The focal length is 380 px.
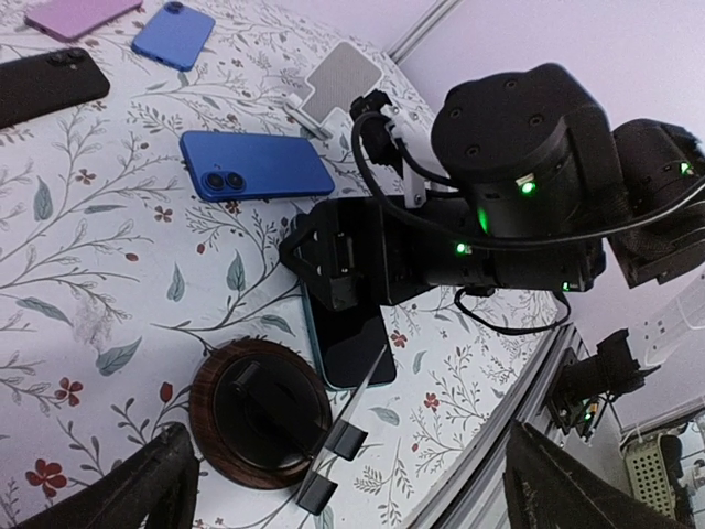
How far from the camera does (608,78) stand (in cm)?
54.7

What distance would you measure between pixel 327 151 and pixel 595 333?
0.65 meters

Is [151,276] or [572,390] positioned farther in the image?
[572,390]

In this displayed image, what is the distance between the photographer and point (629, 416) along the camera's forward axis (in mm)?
599

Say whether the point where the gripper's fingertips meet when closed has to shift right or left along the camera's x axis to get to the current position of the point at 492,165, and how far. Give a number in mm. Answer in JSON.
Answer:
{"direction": "right", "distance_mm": 50}

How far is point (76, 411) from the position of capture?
0.467ft

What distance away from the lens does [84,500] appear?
2.00 inches

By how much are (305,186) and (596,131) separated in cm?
25.9

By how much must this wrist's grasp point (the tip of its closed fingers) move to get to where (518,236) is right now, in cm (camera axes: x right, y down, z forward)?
(7.1, -6.1, 5.5)

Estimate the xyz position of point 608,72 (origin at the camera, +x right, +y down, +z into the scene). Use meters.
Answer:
(0.500, -0.359, 0.543)

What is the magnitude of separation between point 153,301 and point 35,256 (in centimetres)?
7.8

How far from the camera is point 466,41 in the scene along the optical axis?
72.2 centimetres

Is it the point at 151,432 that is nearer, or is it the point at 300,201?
the point at 151,432

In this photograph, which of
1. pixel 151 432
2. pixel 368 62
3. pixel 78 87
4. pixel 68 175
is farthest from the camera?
pixel 368 62

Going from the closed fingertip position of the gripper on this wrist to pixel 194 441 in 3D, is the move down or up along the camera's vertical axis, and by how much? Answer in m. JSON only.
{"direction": "down", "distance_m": 0.047}

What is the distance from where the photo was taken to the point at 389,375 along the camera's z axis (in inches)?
11.16

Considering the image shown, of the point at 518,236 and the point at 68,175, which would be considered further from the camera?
the point at 68,175

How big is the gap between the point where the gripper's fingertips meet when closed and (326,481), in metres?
0.13

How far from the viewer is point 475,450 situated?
0.31 m

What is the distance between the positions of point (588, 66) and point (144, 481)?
836 mm

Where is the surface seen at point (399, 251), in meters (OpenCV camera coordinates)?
(0.030, -0.004, 0.225)

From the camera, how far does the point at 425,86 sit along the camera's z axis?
2.649 feet

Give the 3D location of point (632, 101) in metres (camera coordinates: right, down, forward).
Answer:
(0.535, -0.296, 0.527)

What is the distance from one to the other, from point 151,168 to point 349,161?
9.22 inches

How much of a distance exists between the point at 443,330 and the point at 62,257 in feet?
1.09

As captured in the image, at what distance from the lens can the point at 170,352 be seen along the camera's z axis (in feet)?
0.63

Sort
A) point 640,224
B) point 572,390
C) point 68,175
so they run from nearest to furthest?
point 640,224 < point 68,175 < point 572,390
